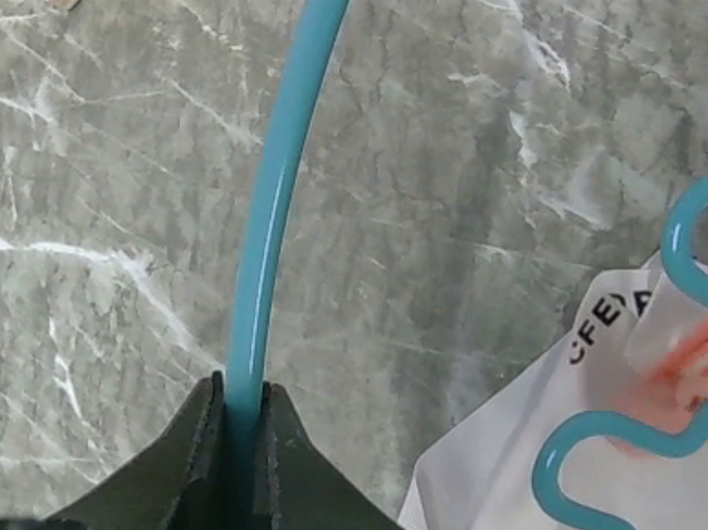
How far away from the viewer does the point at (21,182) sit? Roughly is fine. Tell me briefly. The z-distance from the camera to the point at (21,182) is 12 in.
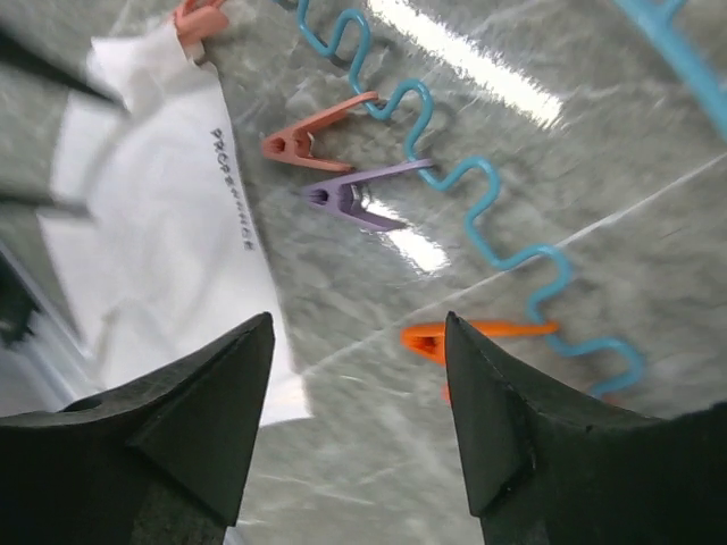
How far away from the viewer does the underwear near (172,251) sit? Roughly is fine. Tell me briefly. The z-distance from the camera to the underwear near (172,251) is 13 in.
